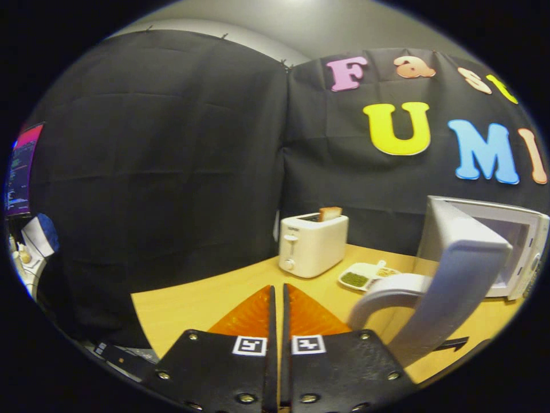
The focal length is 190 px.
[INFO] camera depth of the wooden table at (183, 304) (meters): 0.309
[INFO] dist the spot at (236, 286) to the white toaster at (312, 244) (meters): 0.215
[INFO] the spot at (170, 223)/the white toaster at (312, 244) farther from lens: spot at (170, 223)
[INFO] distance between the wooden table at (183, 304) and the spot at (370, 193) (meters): 0.793
